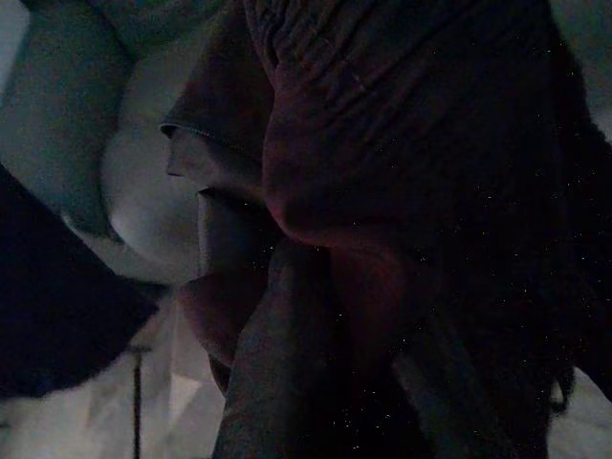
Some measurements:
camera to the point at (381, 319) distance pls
About 2.5 inches.
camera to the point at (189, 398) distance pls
About 35.0 inches.
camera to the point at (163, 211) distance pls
About 22.6 inches.
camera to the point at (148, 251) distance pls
About 24.3 inches.
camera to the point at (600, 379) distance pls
About 4.2 inches.
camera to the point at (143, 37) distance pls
About 31.8 inches.
